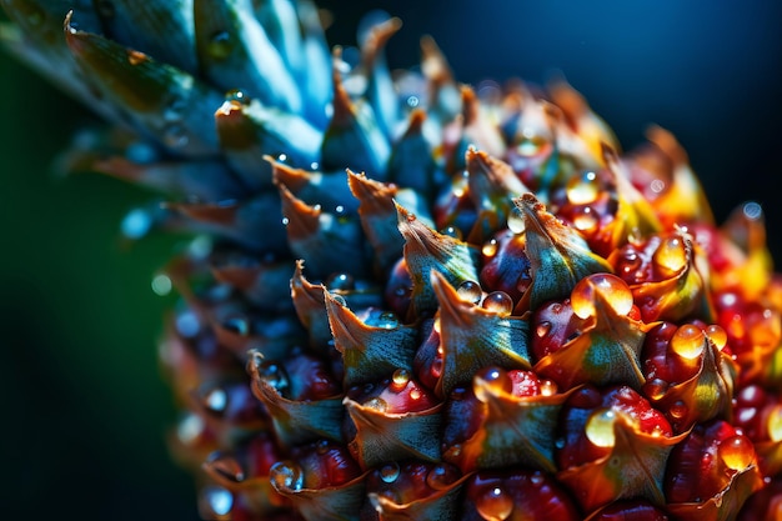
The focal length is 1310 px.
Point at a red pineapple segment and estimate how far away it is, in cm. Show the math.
Location: (600, 421)
Opposite edges: (559, 444), (650, 405)
Apparent size = √((650 - 559)² + (444 - 405)²) = 99 px
Physical size ≈ 1.2 cm
Distance = focal length · physical size / apparent size = 1310 · 1.2 / 99 = 15.9 cm
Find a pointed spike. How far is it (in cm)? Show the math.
Location: (149, 93)
Opposite edges: (65, 31), (217, 144)
Apparent size = √((217 - 65)² + (144 - 31)²) = 189 px
Physical size ≈ 2.5 cm
Distance = focal length · physical size / apparent size = 1310 · 2.5 / 189 = 17.3 cm
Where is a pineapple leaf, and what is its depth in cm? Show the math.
Location: (475, 337)
Opposite edges: (431, 284), (525, 369)
Apparent size = √((525 - 431)² + (369 - 284)²) = 127 px
Physical size ≈ 1.5 cm
Distance = focal length · physical size / apparent size = 1310 · 1.5 / 127 = 15.5 cm
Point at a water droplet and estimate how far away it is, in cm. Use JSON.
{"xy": [605, 290], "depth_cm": 15.7}
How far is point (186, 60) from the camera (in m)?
0.178
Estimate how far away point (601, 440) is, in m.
0.152
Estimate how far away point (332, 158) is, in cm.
18.1
